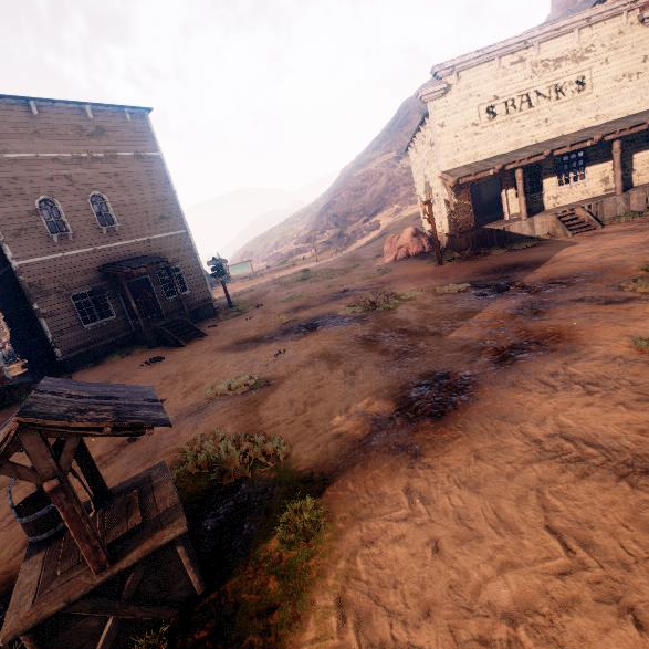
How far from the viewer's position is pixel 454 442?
4.63 metres

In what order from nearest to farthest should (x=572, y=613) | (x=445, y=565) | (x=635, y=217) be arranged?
(x=572, y=613), (x=445, y=565), (x=635, y=217)

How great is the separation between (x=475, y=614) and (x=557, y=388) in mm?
3594

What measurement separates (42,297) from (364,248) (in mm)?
27432

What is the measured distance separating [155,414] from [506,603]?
3.32 meters

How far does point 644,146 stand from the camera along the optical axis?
1714cm

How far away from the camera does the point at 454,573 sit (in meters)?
3.03

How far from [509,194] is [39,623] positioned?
848 inches

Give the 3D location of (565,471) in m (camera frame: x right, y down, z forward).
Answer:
(2.53, 1.55, 3.75)

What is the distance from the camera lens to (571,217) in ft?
52.8

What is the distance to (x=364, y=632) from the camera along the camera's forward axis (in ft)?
9.13

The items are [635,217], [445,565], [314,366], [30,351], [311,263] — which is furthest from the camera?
[311,263]

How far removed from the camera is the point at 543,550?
3.03 metres

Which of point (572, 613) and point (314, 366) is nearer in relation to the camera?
point (572, 613)

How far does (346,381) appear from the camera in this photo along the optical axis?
735 centimetres

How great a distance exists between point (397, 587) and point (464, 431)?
2.32 metres

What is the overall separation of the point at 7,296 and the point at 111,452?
14.4 meters

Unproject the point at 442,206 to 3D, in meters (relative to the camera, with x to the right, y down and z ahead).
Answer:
(6.52, -6.52, 19.68)

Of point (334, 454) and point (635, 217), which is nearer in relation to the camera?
point (334, 454)

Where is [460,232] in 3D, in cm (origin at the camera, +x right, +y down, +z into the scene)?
(726, -490, 1909)

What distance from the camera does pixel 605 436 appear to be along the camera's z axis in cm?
408

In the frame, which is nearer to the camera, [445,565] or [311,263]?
[445,565]

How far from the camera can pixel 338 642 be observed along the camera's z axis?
2759 mm
